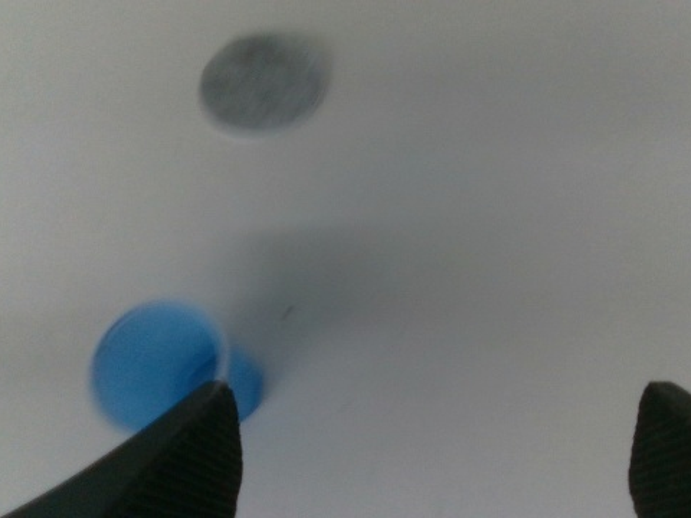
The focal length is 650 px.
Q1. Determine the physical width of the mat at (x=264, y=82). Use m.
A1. approx. 0.096m

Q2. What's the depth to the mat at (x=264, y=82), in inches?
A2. approx. 18.1in

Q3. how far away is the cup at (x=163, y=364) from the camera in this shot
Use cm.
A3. approx. 35.6cm

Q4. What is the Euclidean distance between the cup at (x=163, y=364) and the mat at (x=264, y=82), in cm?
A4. approx. 21.4cm

